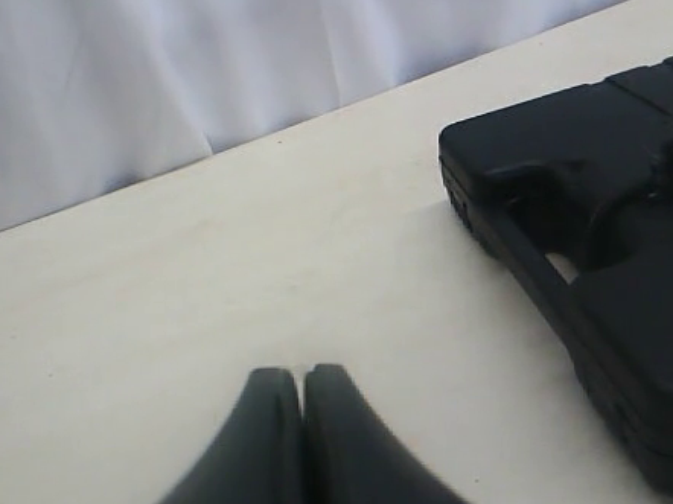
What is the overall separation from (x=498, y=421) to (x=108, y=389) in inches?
8.87

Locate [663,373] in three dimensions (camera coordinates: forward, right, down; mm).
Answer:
(274, 115, 43)

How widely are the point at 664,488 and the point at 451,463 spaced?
0.282ft

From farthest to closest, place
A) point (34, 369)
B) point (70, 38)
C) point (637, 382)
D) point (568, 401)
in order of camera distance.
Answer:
point (70, 38) → point (34, 369) → point (568, 401) → point (637, 382)

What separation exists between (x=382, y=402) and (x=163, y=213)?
305 mm

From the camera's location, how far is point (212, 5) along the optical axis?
24.93 inches

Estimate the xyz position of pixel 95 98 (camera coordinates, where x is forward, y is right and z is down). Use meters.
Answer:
(0.631, -0.206, -0.131)

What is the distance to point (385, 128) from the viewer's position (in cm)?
64.0

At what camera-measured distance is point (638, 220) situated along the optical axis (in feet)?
1.152

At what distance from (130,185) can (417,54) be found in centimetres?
29.6

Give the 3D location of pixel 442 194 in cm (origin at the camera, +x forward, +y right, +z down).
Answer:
(52.9, 7.4, -4.0)

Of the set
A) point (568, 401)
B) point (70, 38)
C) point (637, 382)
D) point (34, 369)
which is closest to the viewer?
point (637, 382)

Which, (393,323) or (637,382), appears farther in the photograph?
(393,323)

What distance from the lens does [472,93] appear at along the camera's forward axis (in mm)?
656

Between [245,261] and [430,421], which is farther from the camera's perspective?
[245,261]

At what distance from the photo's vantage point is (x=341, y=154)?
0.620 metres

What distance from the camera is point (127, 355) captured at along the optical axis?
0.460 m

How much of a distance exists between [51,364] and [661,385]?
14.08 inches

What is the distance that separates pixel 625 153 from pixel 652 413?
17.3 cm

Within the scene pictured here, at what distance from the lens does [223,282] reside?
0.503 meters

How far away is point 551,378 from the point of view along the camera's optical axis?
0.365m

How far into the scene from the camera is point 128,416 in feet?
1.354

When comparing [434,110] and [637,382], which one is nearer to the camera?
[637,382]
